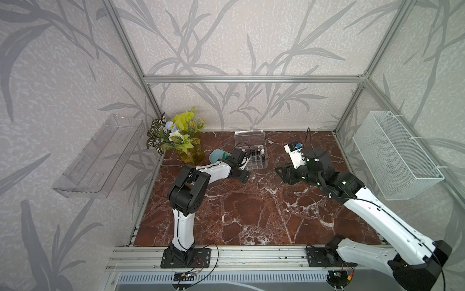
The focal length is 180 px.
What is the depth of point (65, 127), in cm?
57.5
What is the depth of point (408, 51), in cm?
73.7
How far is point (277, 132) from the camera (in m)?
1.224
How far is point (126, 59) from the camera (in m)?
0.853
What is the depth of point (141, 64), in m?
0.910
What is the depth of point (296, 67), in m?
0.942
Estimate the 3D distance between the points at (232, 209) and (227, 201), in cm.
5.2
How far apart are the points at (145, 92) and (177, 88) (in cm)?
16.9
